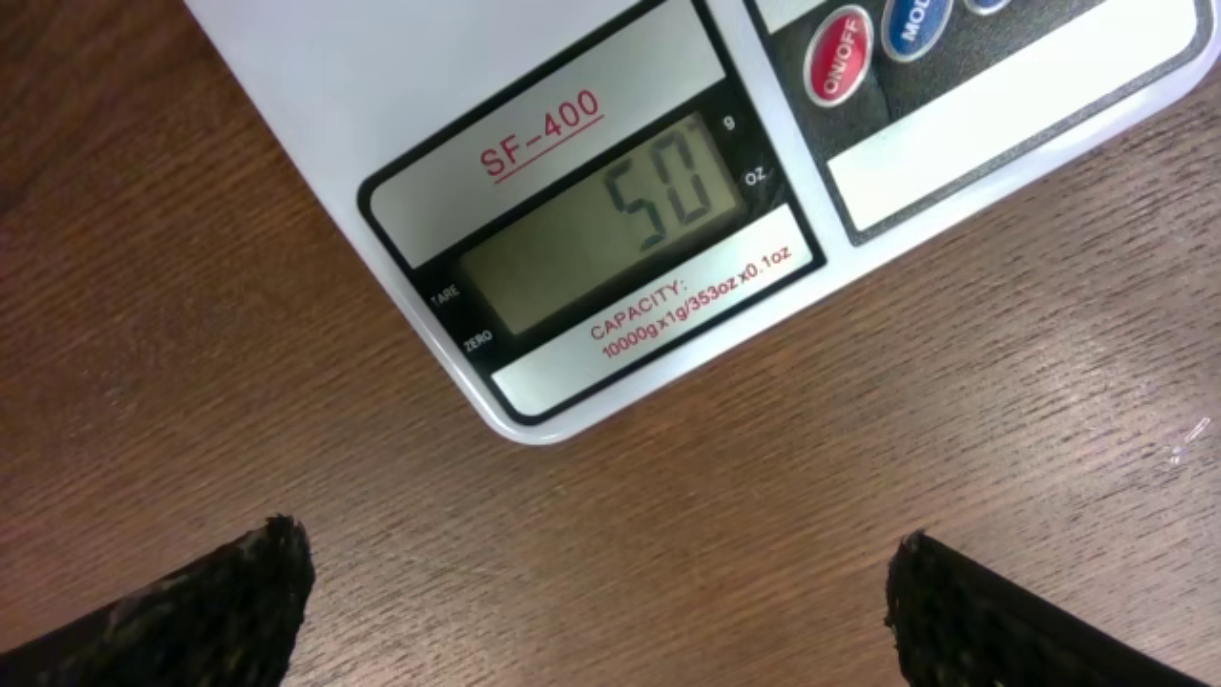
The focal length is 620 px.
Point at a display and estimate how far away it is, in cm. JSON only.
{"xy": [659, 197], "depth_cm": 11.1}
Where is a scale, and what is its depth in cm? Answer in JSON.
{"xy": [613, 172], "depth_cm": 10.9}
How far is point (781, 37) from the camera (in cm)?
10.3
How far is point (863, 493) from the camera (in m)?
0.145
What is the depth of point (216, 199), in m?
0.130
